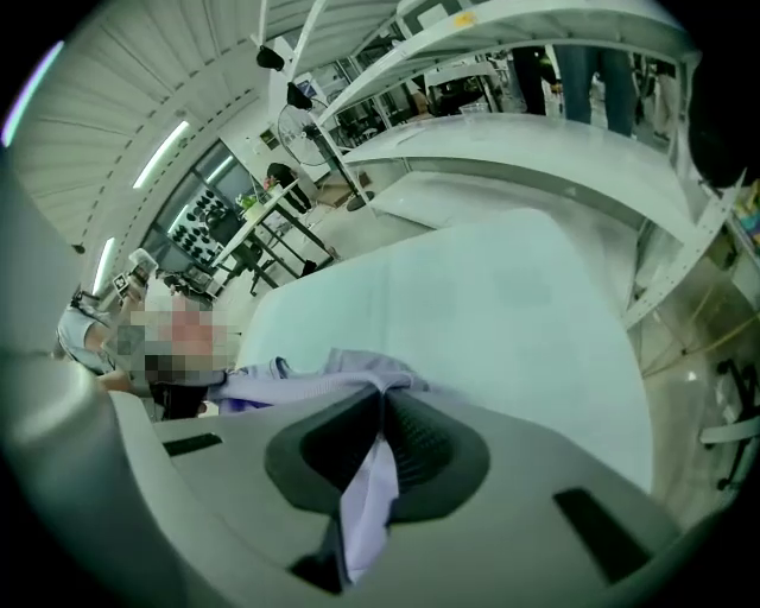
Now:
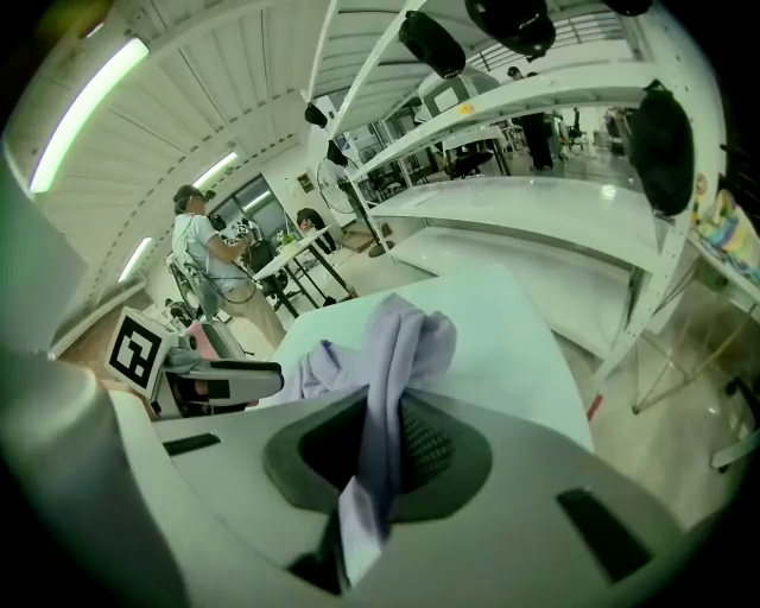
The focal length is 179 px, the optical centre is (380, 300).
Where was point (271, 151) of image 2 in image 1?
[227, 112]
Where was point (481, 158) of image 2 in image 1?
[469, 97]
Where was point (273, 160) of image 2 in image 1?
[231, 121]
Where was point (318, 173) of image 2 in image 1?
[280, 123]
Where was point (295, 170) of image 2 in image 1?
[256, 127]
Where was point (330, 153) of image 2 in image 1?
[291, 97]
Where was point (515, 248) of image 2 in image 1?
[515, 195]
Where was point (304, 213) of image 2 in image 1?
[272, 171]
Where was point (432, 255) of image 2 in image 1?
[421, 204]
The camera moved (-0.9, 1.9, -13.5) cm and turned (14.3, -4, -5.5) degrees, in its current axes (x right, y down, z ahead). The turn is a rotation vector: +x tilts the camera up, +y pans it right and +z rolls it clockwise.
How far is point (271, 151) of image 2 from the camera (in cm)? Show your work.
In image 1: (227, 112)
Lens distortion: too large to triangulate
Depth by eye ≈ 301.7 cm
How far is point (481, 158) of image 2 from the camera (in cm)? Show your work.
In image 1: (469, 97)
Lens distortion: too large to triangulate
Depth by eye ≈ 169.1 cm
